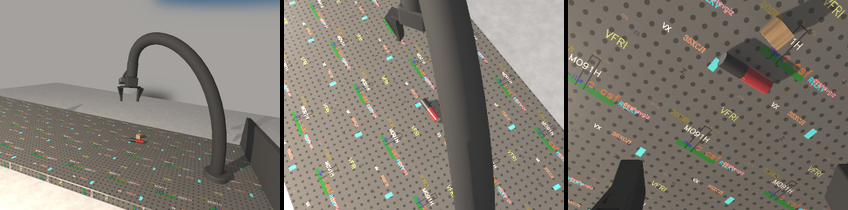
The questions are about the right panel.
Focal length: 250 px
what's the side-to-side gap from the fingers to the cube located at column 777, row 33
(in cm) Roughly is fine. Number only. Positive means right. 7
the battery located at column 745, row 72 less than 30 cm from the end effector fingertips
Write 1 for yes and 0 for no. 1
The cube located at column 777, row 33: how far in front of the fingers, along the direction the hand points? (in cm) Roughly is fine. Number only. 18
